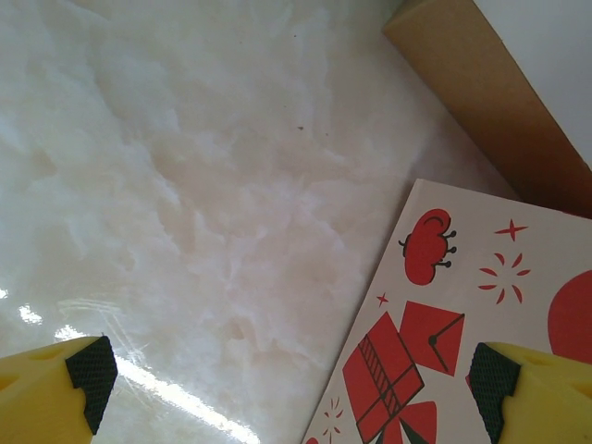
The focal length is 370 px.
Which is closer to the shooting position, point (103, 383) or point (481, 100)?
point (103, 383)

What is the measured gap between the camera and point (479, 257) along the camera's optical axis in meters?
0.16

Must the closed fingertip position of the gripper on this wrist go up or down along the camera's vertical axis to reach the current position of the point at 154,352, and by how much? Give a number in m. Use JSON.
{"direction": "down", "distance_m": 0.031}

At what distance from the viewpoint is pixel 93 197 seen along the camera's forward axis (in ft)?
0.54

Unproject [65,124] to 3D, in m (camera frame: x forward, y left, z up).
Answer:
(0.157, 0.098, 0.044)

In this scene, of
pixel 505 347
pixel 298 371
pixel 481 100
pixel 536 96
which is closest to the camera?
pixel 505 347

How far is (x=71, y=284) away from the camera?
169mm

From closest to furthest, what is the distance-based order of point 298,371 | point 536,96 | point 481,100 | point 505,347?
point 505,347 → point 536,96 → point 481,100 → point 298,371

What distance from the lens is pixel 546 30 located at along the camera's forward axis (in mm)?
196

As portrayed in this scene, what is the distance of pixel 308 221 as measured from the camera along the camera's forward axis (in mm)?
197

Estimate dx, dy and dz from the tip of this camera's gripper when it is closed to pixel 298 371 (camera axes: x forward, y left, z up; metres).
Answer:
(0.118, -0.004, -0.051)

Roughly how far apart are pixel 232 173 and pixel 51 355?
117mm

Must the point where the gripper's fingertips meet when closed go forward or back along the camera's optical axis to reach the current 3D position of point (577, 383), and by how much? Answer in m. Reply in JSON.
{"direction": "back", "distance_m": 0.023}

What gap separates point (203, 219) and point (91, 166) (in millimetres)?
55

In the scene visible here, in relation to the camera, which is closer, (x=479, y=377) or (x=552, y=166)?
(x=479, y=377)

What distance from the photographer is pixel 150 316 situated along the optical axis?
0.18m

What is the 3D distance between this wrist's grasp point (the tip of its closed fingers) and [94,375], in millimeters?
48

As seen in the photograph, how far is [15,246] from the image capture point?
0.16 metres

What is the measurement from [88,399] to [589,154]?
29.5 cm

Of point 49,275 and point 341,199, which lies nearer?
point 49,275

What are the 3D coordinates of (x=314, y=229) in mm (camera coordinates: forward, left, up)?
(198, -13, -3)

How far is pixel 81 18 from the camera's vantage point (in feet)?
0.50

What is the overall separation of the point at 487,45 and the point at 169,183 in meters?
0.15

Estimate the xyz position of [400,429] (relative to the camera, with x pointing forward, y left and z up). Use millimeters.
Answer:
(168, -51, -95)

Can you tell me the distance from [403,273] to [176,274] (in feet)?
0.39

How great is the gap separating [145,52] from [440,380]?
0.20 m

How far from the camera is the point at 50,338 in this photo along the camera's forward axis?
0.559 ft
